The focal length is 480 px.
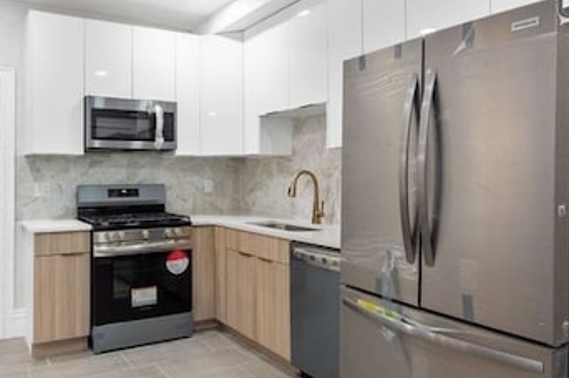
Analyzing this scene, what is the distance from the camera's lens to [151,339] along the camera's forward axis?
350cm

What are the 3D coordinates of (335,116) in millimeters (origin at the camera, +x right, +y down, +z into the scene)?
(302, -451, 3101)

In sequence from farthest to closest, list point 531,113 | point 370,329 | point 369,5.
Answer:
point 369,5 → point 370,329 → point 531,113

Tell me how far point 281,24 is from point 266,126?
805 millimetres

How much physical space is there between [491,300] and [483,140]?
0.54 meters

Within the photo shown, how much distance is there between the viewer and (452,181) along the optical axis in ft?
6.05

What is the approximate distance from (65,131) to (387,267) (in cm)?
258

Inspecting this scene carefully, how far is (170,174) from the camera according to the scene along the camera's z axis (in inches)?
169

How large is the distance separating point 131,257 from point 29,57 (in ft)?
5.47

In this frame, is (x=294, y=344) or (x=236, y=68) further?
(x=236, y=68)

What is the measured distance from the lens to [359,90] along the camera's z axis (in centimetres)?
224

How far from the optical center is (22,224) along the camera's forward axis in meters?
3.42

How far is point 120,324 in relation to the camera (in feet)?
11.0

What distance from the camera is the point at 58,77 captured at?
11.2ft

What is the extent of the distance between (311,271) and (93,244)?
5.07ft

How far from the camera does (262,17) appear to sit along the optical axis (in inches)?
150

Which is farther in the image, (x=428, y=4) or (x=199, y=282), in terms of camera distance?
(x=199, y=282)

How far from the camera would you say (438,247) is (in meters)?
1.88

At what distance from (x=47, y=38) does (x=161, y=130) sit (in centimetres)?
108

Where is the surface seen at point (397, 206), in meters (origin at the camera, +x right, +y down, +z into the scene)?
(0.44, 0.07, 2.04)

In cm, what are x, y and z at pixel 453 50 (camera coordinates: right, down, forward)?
(59, -50, 185)

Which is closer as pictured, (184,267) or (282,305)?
(282,305)

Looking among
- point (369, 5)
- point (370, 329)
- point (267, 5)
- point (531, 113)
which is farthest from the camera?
point (267, 5)
